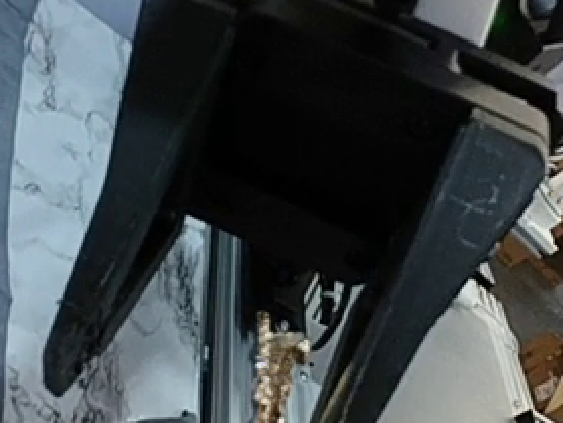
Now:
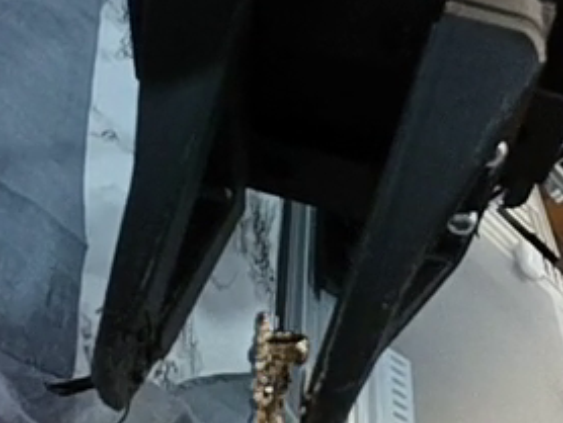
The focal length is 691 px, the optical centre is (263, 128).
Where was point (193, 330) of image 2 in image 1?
[118, 377]
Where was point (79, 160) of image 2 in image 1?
[3, 215]
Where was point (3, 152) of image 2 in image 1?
out of view
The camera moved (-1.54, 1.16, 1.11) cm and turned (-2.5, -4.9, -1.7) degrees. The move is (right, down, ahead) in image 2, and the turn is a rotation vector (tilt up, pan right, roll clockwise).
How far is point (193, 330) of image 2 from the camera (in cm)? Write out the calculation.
Match in image 1: (118, 377)
Lens distortion: too large to triangulate
Estimated depth ≈ 39.3 cm
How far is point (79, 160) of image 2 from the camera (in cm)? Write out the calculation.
Match in image 1: (3, 215)
Lens distortion: too large to triangulate
Estimated depth ≈ 40.6 cm
